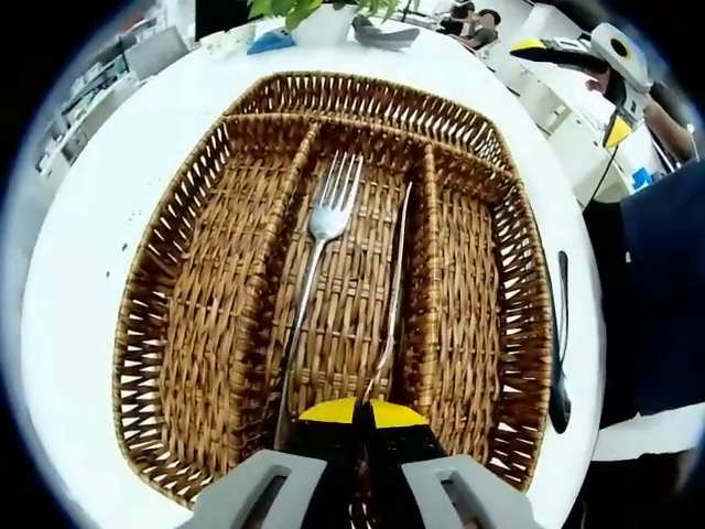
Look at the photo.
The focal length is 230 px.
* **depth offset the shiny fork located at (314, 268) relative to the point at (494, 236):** -3.4cm
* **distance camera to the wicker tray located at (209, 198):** 14.1cm
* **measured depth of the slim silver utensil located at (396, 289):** 14.5cm
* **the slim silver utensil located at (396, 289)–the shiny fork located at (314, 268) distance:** 5.2cm
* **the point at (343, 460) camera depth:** 5.9cm
